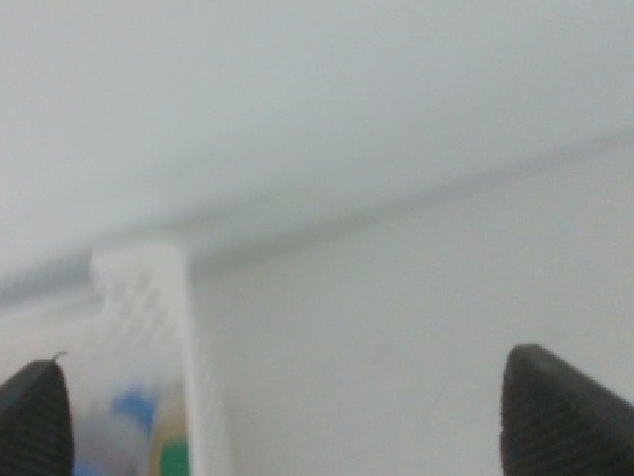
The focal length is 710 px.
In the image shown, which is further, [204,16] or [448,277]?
[448,277]

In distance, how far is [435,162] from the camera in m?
0.56

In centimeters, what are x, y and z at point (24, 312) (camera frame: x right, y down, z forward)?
(-17.3, 4.4, 40.9)

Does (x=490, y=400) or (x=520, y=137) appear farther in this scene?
(x=520, y=137)

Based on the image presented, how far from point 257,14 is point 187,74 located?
57 mm

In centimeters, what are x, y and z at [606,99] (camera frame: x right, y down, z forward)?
(22.0, -10.6, 55.9)

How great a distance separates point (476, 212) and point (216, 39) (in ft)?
0.82

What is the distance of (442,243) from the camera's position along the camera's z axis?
545mm

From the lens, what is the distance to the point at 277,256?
0.57 m

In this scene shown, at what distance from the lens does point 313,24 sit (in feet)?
1.41

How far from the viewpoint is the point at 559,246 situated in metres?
0.53

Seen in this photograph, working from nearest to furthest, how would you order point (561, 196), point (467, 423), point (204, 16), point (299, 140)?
point (204, 16) < point (467, 423) < point (299, 140) < point (561, 196)

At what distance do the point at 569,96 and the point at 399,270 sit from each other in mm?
181

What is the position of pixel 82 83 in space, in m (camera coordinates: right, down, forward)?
(-0.140, -0.092, 0.413)

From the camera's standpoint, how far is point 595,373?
0.46 metres

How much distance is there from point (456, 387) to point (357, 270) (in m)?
0.12

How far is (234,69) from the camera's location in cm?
43.8

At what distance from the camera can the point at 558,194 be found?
55.9cm

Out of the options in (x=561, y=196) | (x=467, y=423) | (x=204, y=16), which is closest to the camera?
(x=204, y=16)

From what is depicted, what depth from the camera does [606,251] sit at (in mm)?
517

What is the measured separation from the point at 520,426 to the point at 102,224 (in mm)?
436

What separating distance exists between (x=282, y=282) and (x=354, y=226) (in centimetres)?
7.6

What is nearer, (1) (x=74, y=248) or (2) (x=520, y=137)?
(1) (x=74, y=248)
